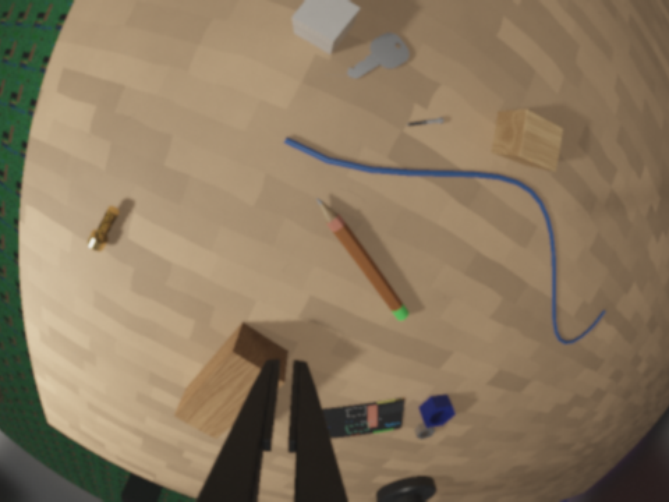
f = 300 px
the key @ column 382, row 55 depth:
6.1 inches
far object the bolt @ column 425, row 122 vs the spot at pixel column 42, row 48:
the spot at pixel column 42, row 48
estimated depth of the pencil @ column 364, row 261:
7.7 inches
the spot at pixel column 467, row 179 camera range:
7.5 inches
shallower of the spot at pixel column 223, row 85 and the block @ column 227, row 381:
the spot at pixel column 223, row 85
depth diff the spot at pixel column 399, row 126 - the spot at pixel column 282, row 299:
-1.4 inches
